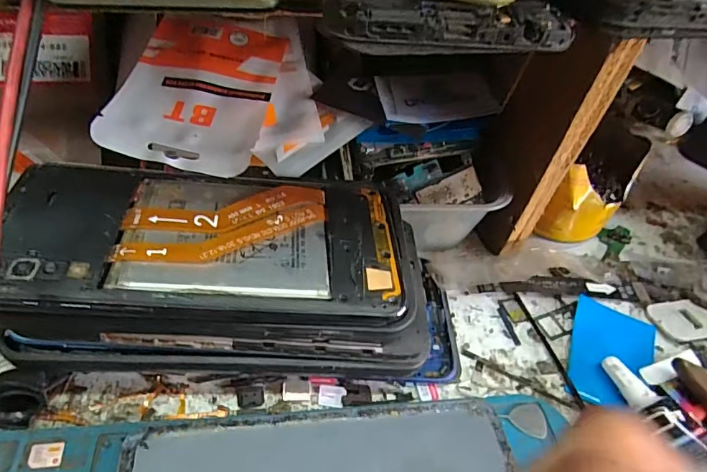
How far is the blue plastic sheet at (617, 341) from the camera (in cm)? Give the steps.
Edges: (591, 297), (592, 404)
True size: about 5.3 cm
Size in pixels = sqrt((592 - 591)^2 + (404 - 297)^2) = 107 px
Focal length: about 440 px
Depth = focal length * true size / size in pixels = 440 * 5.3 / 107 = 21.8 cm
